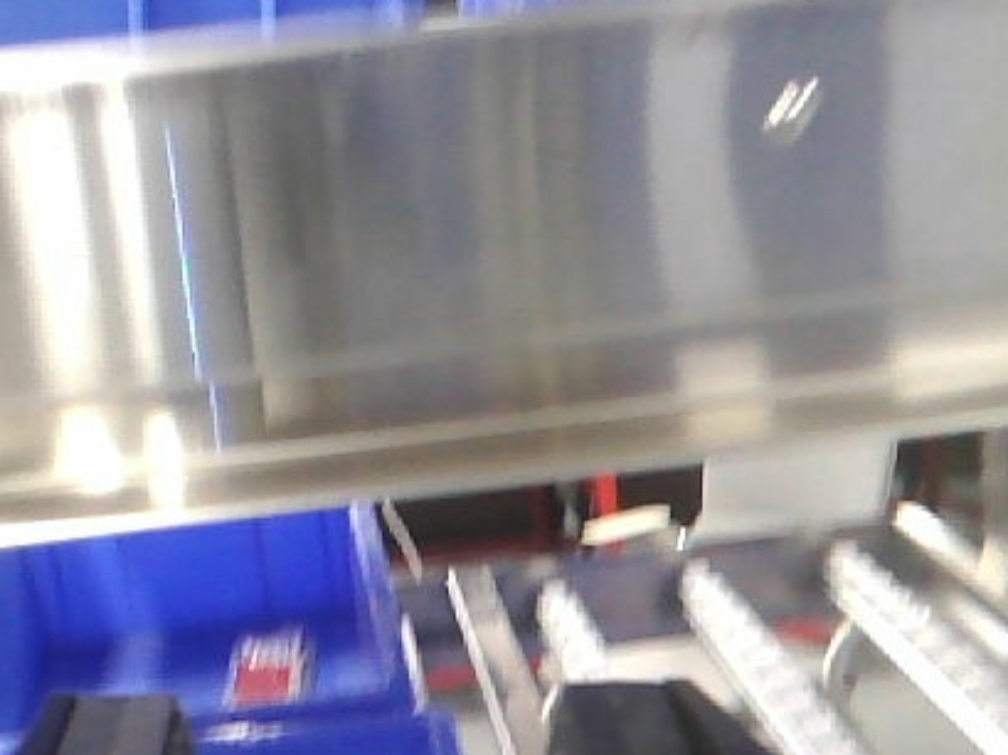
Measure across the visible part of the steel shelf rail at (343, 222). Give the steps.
Physical span ~ 10.1 cm
Endpoints: (322, 39), (376, 492)
Apparent span = sqrt((376 - 322)**2 + (492 - 39)**2) = 456 px
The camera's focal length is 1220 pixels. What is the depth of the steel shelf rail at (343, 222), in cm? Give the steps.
Depth = focal length * physical span / apparent span = 1220 * 10.1 / 456 = 27.0 cm
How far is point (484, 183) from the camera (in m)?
0.254
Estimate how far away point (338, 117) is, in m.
0.249
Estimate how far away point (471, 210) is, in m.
0.255
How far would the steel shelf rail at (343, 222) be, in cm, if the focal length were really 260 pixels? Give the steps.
Depth = focal length * physical span / apparent span = 260 * 10.1 / 456 = 5.8 cm
